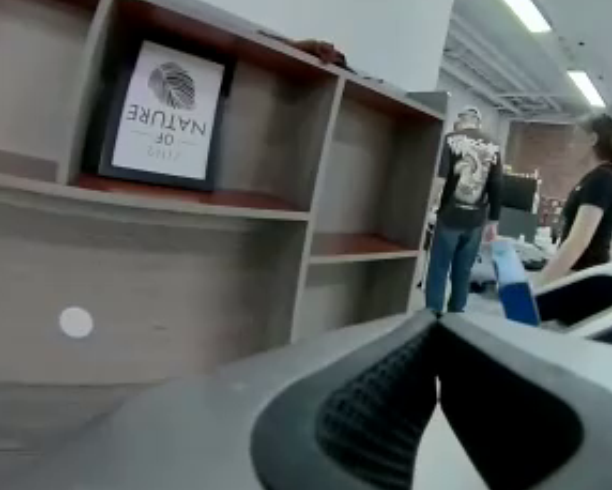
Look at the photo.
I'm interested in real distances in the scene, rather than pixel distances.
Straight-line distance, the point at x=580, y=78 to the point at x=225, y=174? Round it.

3.64 m

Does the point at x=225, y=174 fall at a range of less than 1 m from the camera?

Yes

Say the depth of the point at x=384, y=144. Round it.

0.66 m

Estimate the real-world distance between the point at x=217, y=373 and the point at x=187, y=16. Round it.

0.38 m

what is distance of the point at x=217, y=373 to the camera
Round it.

0.09 m

